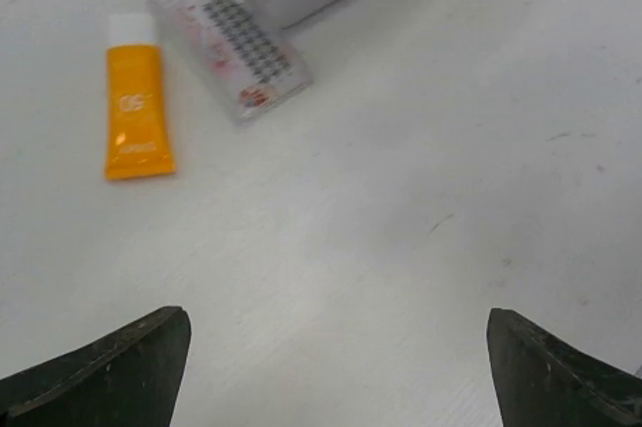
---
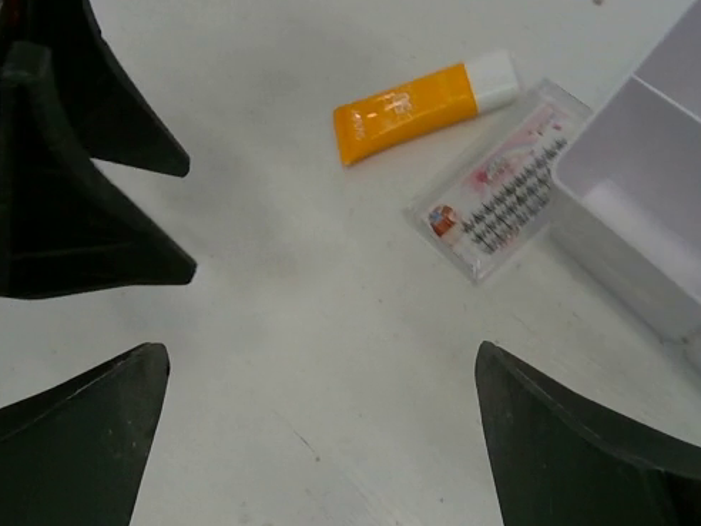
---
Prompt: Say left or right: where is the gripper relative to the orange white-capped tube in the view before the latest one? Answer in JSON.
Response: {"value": "right"}

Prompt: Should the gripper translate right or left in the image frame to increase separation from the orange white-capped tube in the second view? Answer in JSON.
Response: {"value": "left"}

